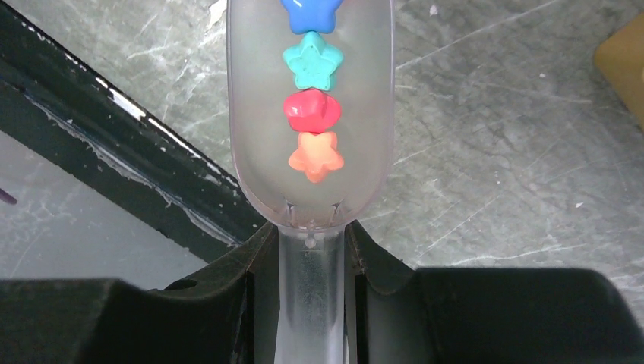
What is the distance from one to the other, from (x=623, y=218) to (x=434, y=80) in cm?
22.8

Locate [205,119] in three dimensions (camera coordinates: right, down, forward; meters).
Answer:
(-0.110, -0.055, 0.296)

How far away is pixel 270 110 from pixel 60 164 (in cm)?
32.7

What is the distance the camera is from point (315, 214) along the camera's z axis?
130 millimetres

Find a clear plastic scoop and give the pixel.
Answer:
(361,136)

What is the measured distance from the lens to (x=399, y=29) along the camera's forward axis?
9.53 inches

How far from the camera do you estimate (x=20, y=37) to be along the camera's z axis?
273mm

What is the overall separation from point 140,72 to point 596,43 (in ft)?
1.17

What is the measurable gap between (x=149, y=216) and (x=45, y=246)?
0.17 m

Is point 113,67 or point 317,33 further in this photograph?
point 113,67

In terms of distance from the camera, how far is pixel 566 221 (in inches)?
12.29

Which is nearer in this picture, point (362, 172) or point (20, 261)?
point (362, 172)

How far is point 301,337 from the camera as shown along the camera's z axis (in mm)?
130

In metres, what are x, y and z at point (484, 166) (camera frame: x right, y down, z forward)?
(0.139, -0.013, 0.292)

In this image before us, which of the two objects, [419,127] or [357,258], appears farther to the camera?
[419,127]

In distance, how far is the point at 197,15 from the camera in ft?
0.82

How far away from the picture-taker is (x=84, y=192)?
34.8cm

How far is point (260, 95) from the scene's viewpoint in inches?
4.81
